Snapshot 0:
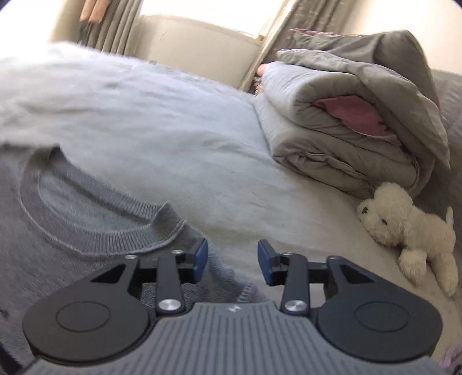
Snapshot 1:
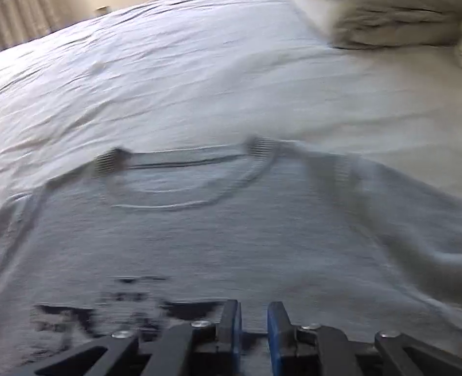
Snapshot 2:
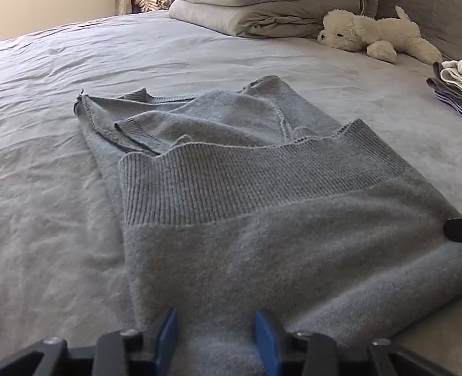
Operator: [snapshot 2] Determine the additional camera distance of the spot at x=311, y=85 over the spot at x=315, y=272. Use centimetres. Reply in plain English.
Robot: My estimate is 35.1 centimetres.
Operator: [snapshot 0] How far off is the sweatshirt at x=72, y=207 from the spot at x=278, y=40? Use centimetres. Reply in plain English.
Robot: 218.5 centimetres or so.
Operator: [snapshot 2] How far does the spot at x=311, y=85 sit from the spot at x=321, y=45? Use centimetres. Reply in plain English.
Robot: approx 35.9 centimetres
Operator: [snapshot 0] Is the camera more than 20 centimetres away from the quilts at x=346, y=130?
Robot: yes
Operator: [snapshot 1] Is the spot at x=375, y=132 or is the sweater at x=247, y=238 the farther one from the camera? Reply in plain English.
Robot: That's the spot at x=375, y=132.
